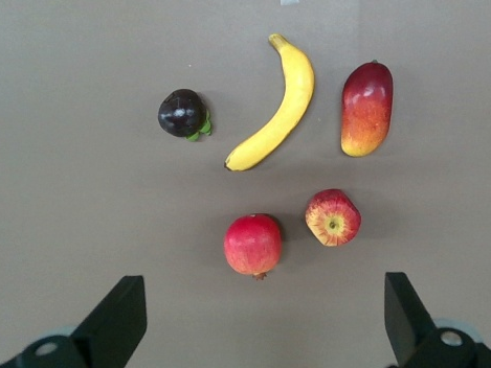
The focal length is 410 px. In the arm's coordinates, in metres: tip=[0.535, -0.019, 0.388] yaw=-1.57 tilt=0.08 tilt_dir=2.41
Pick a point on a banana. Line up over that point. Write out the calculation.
Banana: pixel (253, 151)
Going straight down, the gripper lands at: (302, 131)
Offset right in the picture ≈ -0.061 m
Offset up in the picture ≈ -0.019 m
Picture right, in the arm's axes = (cos(yaw), sin(yaw)) = (cos(-1.57), sin(-1.57)) = (0.001, -1.000)
Picture up, in the arm's axes = (-sin(yaw), cos(yaw)) = (1.000, 0.001)
Move = offset right · picture right + offset up · picture up = -0.061 · (0.001, -1.000) + (-0.019) · (1.000, 0.001) = (-0.019, 0.061) m
Target = tip + move = (0.535, -0.019) + (-0.019, 0.061) = (0.516, 0.042) m
Distance to move = √((-0.019)² + 0.061²) = 0.064 m
Lined up already (within 0.02 m)? 0.064 ≥ 0.02, so no
